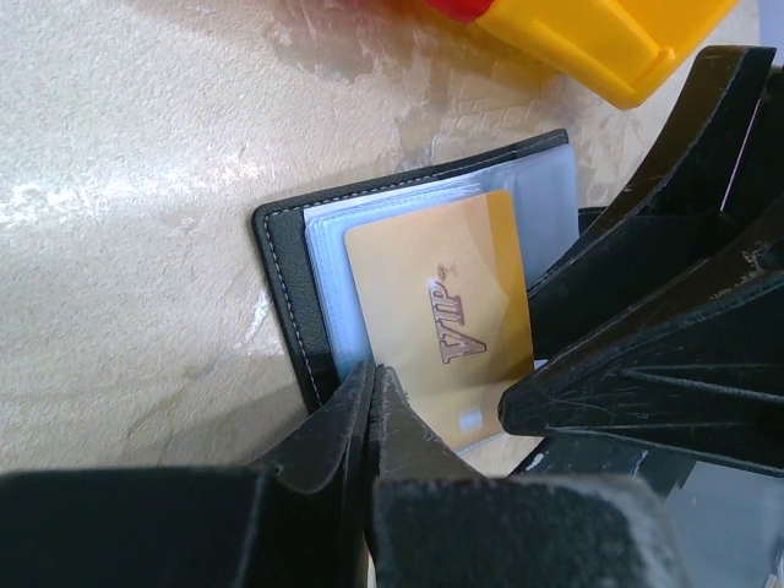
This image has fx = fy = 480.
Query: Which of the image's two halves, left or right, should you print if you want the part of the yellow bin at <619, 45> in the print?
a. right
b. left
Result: a
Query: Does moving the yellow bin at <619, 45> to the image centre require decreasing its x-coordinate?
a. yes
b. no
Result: a
